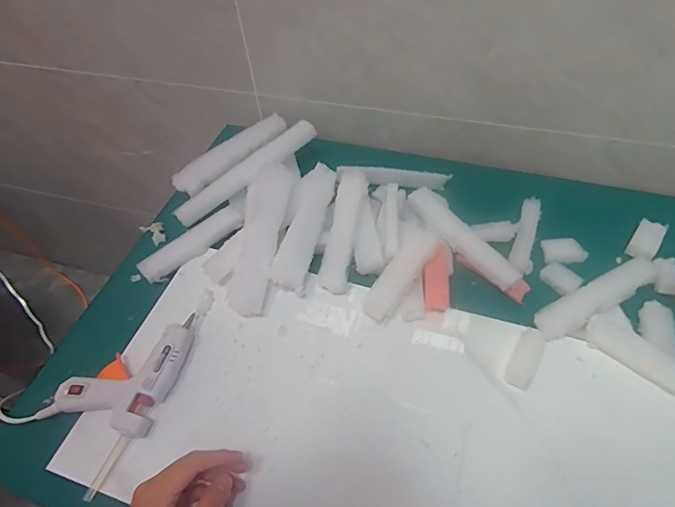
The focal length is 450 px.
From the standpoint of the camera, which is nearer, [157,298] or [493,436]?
[493,436]

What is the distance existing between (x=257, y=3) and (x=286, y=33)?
57 millimetres

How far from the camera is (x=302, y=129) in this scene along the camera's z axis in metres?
0.683

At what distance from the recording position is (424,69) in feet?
2.150

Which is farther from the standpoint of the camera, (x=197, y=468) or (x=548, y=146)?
(x=548, y=146)

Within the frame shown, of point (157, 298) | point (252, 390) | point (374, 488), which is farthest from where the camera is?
point (157, 298)

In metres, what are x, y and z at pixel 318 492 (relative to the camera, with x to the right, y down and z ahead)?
(-0.018, 0.226, 0.424)

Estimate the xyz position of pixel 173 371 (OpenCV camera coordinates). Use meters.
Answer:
(-0.179, 0.129, 0.491)

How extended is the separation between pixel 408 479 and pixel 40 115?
1238mm

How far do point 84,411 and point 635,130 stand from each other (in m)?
0.768

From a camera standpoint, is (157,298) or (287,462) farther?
(157,298)

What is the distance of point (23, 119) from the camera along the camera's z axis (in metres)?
1.154

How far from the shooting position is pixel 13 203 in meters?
1.395

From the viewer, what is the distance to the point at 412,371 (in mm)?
486

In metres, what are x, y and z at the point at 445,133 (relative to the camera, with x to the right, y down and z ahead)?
(0.171, -0.190, 0.710)

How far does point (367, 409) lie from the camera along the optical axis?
0.464 metres

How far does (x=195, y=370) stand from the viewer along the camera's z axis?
0.502 meters

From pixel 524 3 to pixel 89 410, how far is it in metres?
0.700

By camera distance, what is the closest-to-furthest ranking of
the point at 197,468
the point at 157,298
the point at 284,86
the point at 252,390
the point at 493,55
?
1. the point at 197,468
2. the point at 252,390
3. the point at 157,298
4. the point at 493,55
5. the point at 284,86

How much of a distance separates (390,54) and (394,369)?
454 millimetres

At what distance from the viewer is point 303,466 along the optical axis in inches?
17.15

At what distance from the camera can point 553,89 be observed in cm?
62.6

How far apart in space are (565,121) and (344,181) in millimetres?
337
